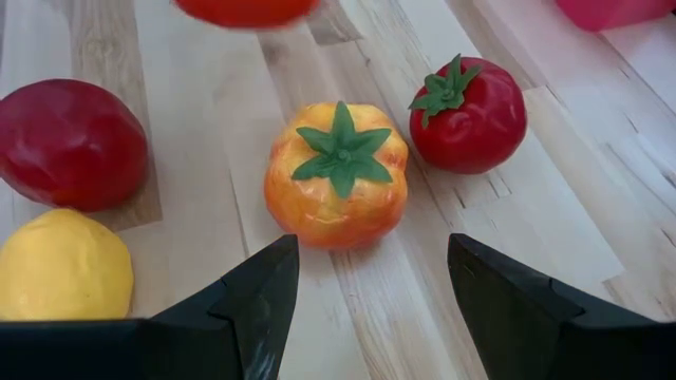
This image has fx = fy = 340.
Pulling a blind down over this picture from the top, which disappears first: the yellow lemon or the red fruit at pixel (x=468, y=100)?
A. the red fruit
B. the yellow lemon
A
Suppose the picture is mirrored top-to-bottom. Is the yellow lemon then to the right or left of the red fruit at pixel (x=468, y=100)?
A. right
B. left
B
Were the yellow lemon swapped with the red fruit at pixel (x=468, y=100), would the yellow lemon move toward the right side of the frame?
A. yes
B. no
A
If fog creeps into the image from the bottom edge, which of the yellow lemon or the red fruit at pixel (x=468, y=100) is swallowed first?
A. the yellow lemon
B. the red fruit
A
